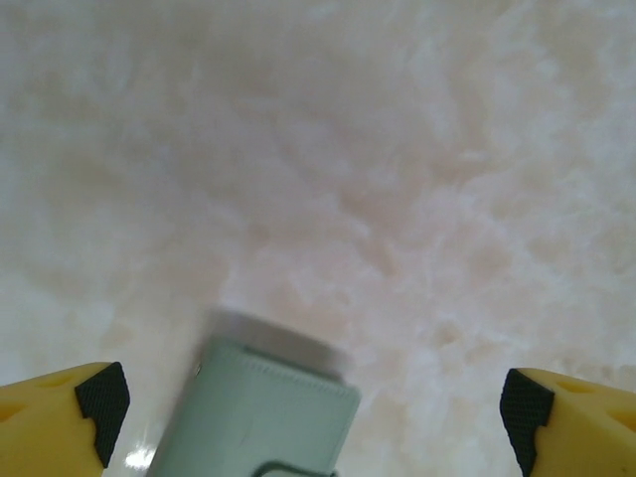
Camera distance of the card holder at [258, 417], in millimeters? About 168 millimeters
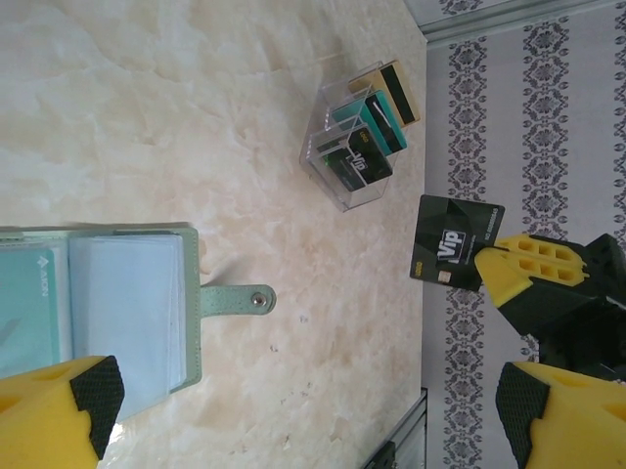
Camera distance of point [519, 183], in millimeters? About 702 millimeters
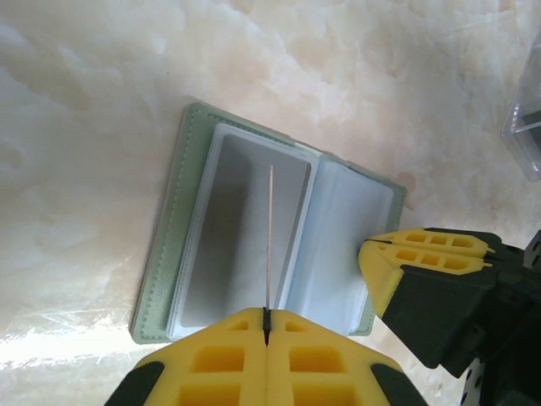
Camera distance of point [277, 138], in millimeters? About 167 millimeters
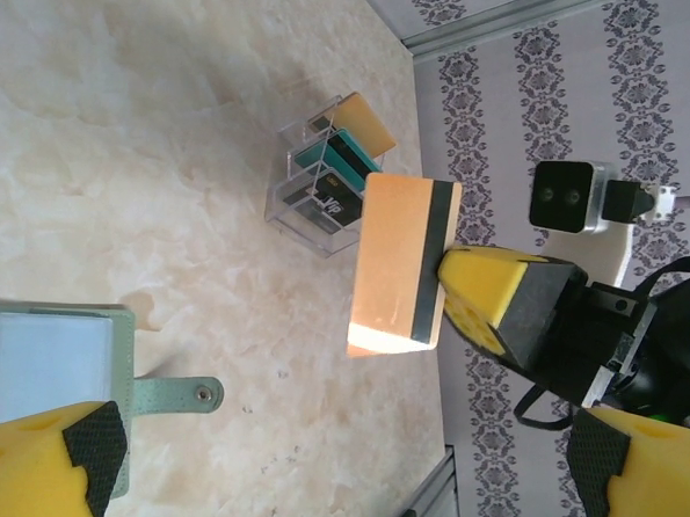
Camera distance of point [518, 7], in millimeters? About 747 millimeters
